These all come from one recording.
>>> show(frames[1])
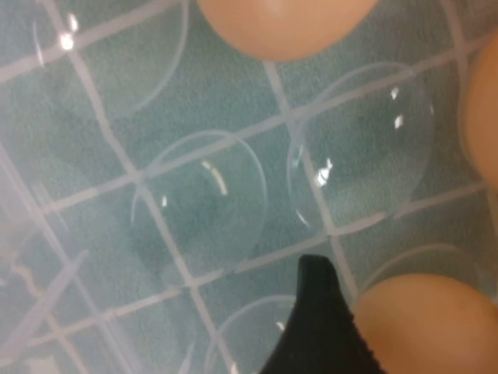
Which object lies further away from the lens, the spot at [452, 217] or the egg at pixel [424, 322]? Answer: the spot at [452, 217]
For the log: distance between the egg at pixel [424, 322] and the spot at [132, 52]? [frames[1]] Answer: approximately 0.101m
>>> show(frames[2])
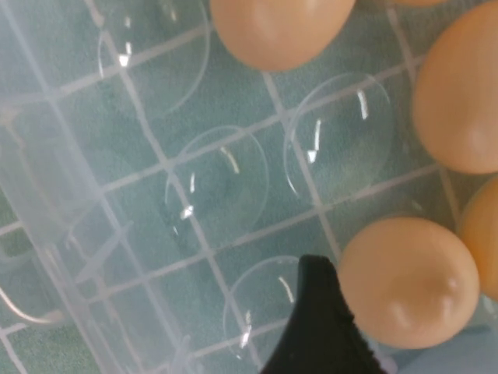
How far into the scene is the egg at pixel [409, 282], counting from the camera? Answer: approximately 0.147m
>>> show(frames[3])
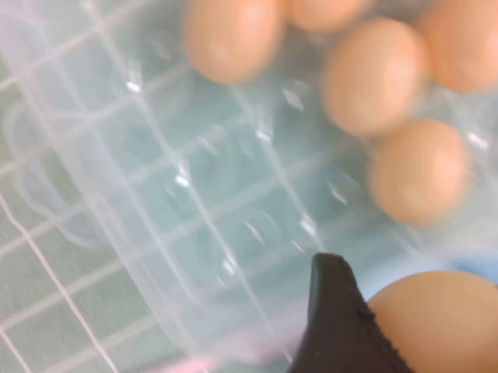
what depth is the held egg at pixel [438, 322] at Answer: approximately 0.106m
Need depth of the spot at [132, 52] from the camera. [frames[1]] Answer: approximately 0.129m
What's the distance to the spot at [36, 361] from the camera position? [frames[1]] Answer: approximately 0.158m
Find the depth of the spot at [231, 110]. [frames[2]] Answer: approximately 0.176m
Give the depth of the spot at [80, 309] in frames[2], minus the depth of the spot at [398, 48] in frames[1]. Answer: 0.069m
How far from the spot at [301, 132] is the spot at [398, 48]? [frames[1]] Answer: approximately 0.033m
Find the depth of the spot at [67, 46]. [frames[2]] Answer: approximately 0.174m
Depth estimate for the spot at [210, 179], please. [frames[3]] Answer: approximately 0.261m
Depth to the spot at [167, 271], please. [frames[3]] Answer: approximately 0.271m
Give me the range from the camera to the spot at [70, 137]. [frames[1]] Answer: approximately 0.136m
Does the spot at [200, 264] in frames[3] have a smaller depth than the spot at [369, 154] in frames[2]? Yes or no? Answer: no
